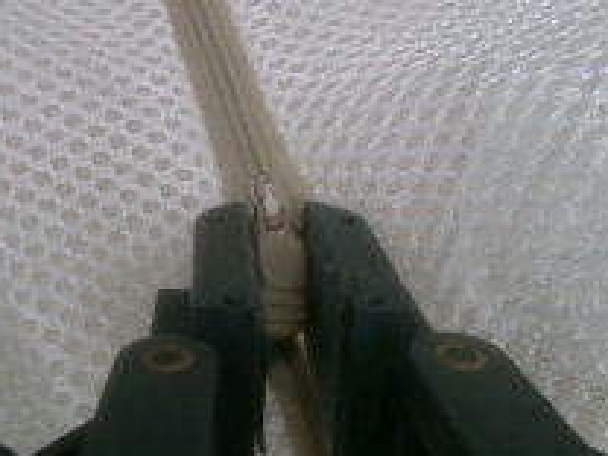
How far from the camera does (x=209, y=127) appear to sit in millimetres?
107

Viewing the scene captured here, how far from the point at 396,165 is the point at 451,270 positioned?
0.019 meters

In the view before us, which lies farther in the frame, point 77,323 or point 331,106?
point 331,106

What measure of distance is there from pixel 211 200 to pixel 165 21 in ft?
0.136

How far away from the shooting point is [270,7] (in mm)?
123

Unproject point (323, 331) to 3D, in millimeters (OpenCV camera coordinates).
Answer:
(2, 13, 84)

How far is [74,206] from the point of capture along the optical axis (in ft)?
0.310

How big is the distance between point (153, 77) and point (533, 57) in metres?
0.065

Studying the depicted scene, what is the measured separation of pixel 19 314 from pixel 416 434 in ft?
0.191

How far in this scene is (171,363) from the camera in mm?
65

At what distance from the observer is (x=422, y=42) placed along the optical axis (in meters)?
0.119

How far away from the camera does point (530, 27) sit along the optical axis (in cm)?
11.6

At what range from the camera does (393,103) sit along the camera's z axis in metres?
0.113

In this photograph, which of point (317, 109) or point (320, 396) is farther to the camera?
point (317, 109)

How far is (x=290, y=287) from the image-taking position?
9.4cm

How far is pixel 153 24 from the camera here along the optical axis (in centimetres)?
11.8

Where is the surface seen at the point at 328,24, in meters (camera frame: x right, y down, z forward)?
(0.004, -0.039, 0.123)

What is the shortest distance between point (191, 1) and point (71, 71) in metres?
0.029

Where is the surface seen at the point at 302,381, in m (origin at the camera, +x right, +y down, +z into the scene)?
(-0.001, 0.022, 0.094)

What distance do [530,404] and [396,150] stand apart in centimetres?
5.4
